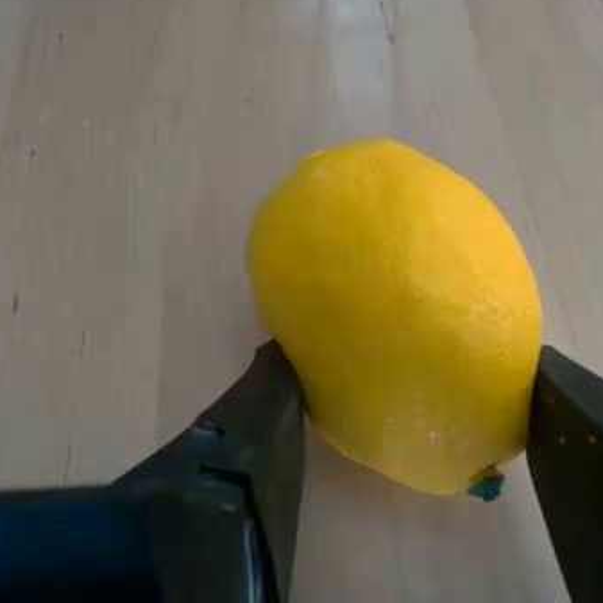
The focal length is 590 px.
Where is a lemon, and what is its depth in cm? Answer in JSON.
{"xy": [392, 274], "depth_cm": 8.7}
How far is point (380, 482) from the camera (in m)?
0.12
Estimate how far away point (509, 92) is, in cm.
17.4
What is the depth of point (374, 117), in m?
0.17
